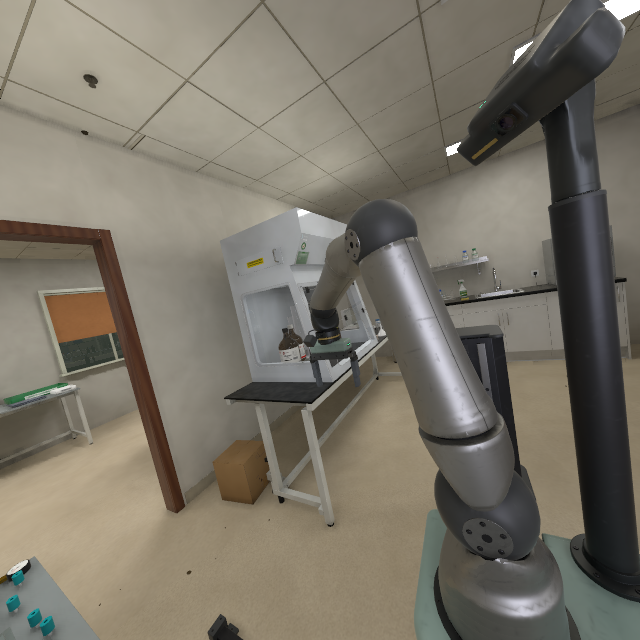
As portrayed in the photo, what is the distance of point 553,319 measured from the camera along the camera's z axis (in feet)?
10.122

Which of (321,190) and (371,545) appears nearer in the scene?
(371,545)

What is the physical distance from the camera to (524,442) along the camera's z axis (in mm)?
1906

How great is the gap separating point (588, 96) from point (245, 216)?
2.998 meters

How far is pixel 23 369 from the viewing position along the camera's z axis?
3.574 m

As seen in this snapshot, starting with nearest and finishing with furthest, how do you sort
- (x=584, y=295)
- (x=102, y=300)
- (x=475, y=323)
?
(x=584, y=295) → (x=475, y=323) → (x=102, y=300)

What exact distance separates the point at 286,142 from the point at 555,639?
110.36 inches

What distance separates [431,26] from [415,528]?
111.84 inches

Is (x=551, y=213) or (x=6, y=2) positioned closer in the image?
(x=551, y=213)

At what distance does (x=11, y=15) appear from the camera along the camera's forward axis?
3.452 feet

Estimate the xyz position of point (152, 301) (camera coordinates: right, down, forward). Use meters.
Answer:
(-1.276, -0.141, 1.949)

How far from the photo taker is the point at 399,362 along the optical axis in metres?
0.341

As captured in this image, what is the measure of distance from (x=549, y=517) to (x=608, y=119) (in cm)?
430.5

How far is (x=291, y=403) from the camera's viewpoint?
5.154 ft

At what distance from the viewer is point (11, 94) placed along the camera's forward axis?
4.482ft

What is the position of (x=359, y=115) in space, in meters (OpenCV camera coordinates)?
(0.323, -1.673, 2.094)

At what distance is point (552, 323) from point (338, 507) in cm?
326.8

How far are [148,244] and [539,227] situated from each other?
455.6cm

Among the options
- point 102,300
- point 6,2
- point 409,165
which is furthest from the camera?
point 102,300

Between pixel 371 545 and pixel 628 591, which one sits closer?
pixel 628 591

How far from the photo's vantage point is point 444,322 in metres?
0.313

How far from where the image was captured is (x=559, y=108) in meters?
0.302

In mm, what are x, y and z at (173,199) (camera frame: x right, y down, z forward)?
(-1257, -1034, 2195)
